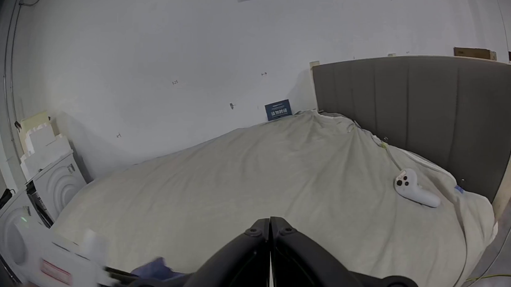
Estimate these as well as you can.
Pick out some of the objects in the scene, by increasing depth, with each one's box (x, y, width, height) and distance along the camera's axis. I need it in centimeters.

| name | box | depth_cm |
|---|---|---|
| white VR controller | [394, 168, 46, 40] | 33.5 |
| dark blue box | [265, 99, 27, 22] | 125.2 |

